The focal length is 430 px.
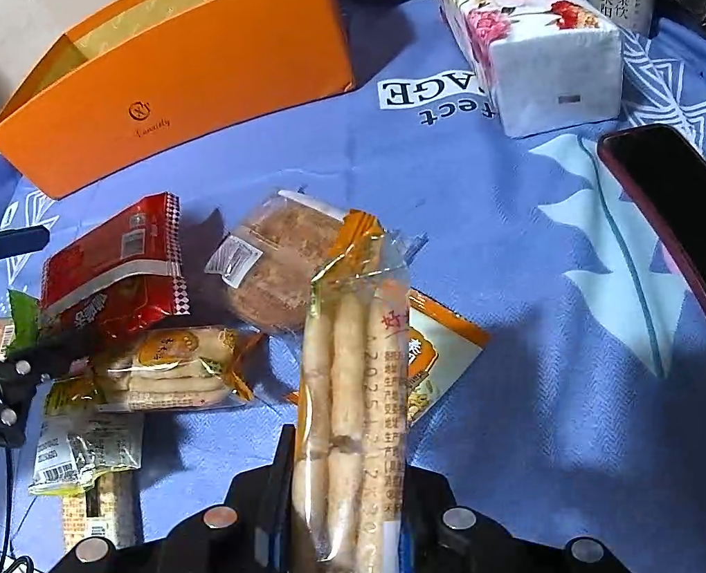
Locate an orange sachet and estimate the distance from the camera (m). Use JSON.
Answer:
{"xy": [435, 356], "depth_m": 0.193}

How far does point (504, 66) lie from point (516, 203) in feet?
0.271

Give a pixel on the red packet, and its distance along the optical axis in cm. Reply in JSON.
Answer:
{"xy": [109, 274], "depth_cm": 20.3}

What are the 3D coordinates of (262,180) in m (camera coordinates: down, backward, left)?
(-0.076, -0.293, 0.063)

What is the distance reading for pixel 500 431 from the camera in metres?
0.174

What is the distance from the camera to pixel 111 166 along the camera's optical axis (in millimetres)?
350

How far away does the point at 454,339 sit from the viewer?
19.8cm

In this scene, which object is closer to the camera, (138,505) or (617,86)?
(138,505)

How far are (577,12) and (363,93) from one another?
179 mm

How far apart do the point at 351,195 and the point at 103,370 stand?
7.07 inches

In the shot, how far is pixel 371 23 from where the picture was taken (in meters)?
0.374

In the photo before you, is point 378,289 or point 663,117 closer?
point 378,289

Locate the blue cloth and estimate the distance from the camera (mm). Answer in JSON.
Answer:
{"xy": [512, 287], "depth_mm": 206}

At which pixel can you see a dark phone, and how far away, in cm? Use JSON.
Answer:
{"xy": [697, 232], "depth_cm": 18.9}

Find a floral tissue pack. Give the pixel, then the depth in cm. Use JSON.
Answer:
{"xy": [531, 31], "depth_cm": 19.4}

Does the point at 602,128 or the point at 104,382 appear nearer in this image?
the point at 104,382

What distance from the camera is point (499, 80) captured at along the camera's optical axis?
8.75 inches

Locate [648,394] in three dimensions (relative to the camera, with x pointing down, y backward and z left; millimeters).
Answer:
(47, -162, -140)

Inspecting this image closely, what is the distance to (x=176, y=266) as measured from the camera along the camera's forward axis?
0.217 meters

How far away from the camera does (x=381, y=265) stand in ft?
0.348

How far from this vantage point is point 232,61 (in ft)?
0.929

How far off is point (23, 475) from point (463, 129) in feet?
1.319
